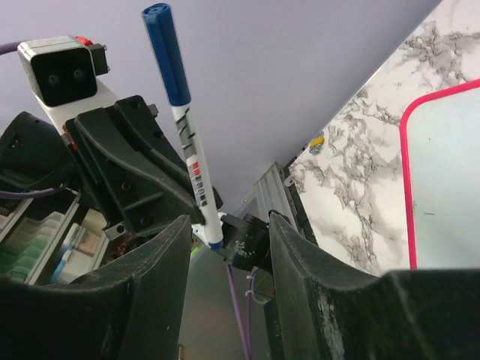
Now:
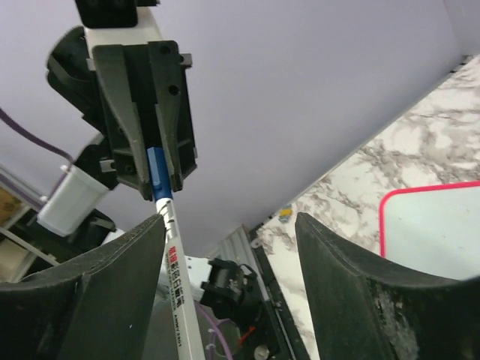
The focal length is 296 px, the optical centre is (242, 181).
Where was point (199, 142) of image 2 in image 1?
[202, 80]
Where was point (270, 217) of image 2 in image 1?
[303, 149]
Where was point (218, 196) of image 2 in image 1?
[240, 137]
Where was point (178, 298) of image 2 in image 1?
moved
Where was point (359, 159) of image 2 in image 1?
[403, 57]
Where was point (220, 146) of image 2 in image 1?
[227, 80]
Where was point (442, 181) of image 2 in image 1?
out of view
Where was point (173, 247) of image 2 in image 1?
moved
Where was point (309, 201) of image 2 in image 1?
[342, 124]
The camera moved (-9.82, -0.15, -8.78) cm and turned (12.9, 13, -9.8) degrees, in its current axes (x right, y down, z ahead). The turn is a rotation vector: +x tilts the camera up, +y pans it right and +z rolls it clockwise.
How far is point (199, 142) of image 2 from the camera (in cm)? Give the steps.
Same point in image 1: (202, 80)
Lens distortion: small
With the camera's turn undone = (202, 80) rotated by (-12.9, -13, 9.8) degrees = (147, 136)
Shift in x = 147 - 199 = -52 px
Pixels from centre = 147 - 242 = -95 px
Depth = (focal length * move right - pixels from centre * move ahead) / shift = (296 * (-9.82) - (-95) * (-8.78)) / (-52) = (-2906.72 - 834.1) / (-52) = -3740.82 / (-52) = 71.9 cm
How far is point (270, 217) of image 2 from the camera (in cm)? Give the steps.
Same point in image 1: (303, 149)
Lens distortion: small
With the camera's turn undone = (303, 149) rotated by (-12.9, -13, 9.8) degrees = (234, 221)
Shift in x = 234 - 270 = -36 px
Pixels from centre = 234 - 242 = -8 px
Depth = (focal length * move right - pixels from centre * move ahead) / shift = (296 * (-9.82) - (-8) * (-8.78)) / (-36) = (-2906.72 - 70.24) / (-36) = -2976.96 / (-36) = 82.7 cm
